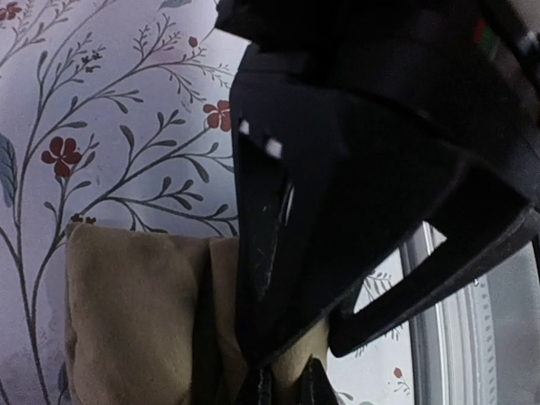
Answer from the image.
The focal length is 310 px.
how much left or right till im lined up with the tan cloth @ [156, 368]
left 3.5 centimetres
